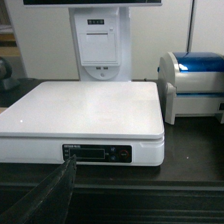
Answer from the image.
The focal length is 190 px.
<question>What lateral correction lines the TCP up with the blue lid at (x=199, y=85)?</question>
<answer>right by 14.6 cm</answer>
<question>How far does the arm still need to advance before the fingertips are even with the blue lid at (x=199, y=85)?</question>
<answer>38.6 cm</answer>
